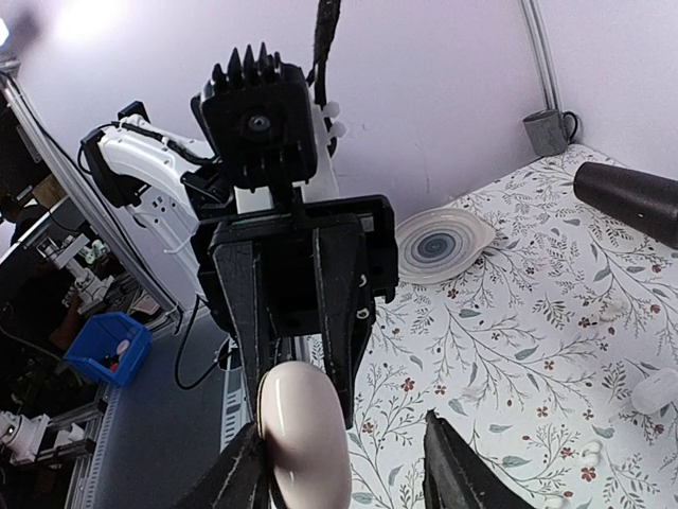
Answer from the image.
In camera coordinates, pixel (212, 187) has a depth of 28.7 centimetres.
The estimated depth of pixel (327, 268) from the camera is 14.3 centimetres.
In the real scene, pixel (212, 187) and pixel (457, 145) are separated by 59.9 centimetres, point to point.
Measured in 3D, the distance from pixel (327, 268) to pixel (565, 84) is 78.5 centimetres.
Looking through the camera, pixel (560, 126) is about 65.4 centimetres away.
The estimated depth of pixel (149, 203) from the camera is 43.5 centimetres.
The camera sees pixel (565, 84) at a depth of 62.5 centimetres.
The range from the camera to pixel (457, 145) is 73.3 centimetres.
